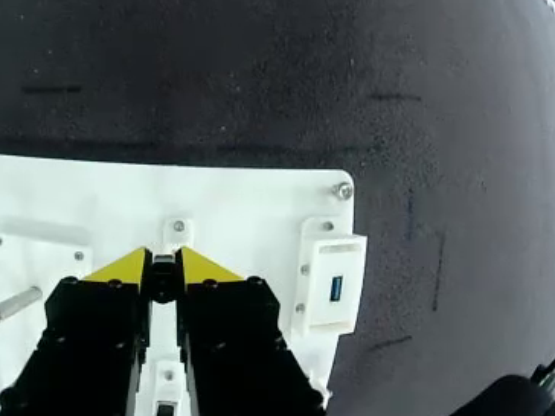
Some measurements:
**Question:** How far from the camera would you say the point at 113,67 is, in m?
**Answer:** Roughly 0.150 metres from the viewpoint.

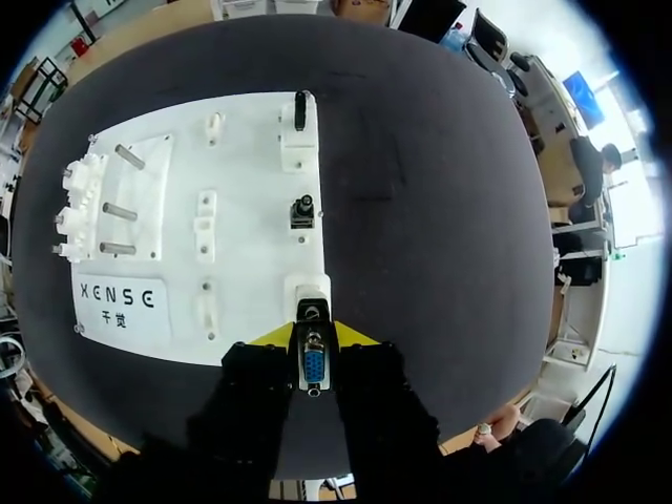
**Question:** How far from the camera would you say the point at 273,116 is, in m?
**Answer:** Roughly 0.179 metres from the viewpoint.

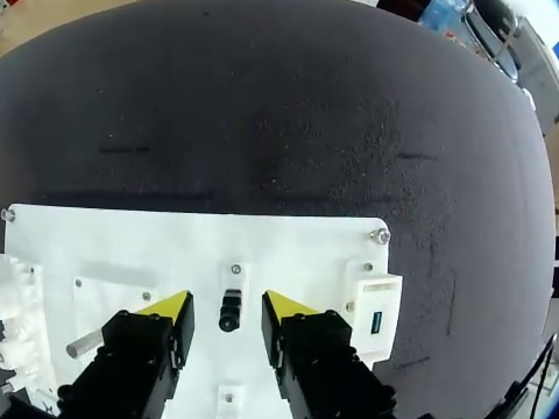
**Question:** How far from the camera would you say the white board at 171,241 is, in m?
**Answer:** Roughly 0.128 metres from the viewpoint.

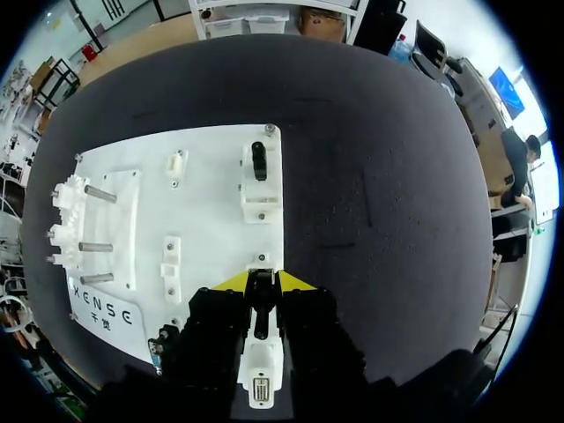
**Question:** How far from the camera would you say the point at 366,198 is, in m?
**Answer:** Roughly 0.166 metres from the viewpoint.

